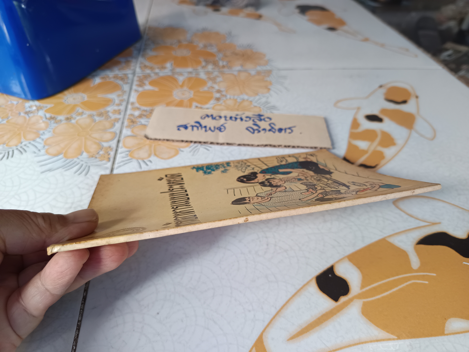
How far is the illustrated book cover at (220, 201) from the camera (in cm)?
21.1
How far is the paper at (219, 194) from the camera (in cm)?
21.1
